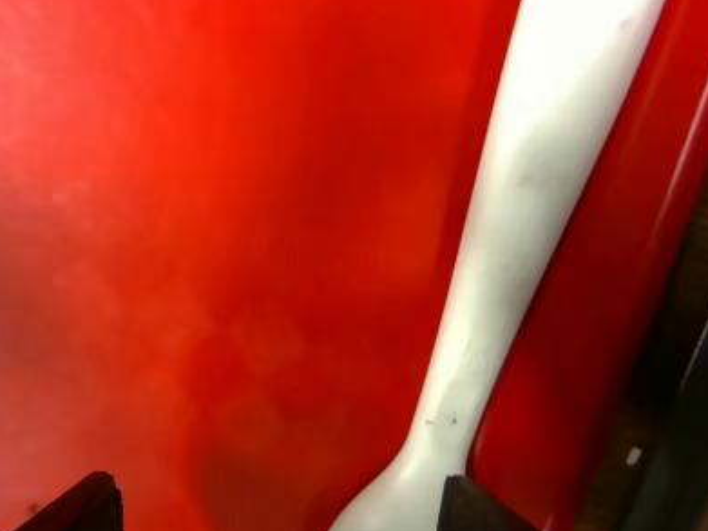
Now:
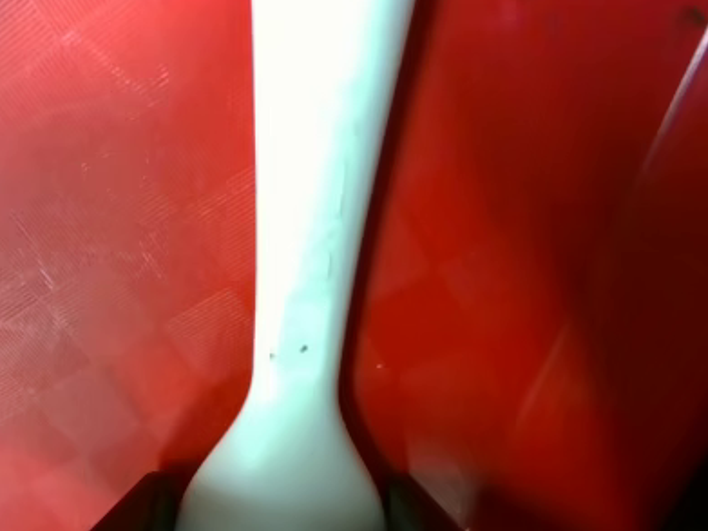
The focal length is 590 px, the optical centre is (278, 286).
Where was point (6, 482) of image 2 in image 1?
out of view
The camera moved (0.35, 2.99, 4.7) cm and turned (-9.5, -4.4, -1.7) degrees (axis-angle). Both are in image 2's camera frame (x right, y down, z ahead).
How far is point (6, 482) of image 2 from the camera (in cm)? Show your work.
Match in image 1: out of view, so can't triangulate
Estimated depth ≈ 9.7 cm
